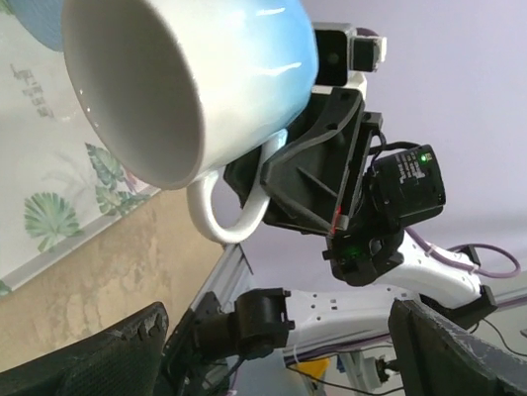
Input: If the mug at 194,67 and the handle at 252,213 swapped places, would the mug at 194,67 end up farther from the camera than it is now?
Output: Yes
Input: Which has less clearance from the photo's top edge, the handle at 252,213 or the mug at 194,67?
Output: The mug
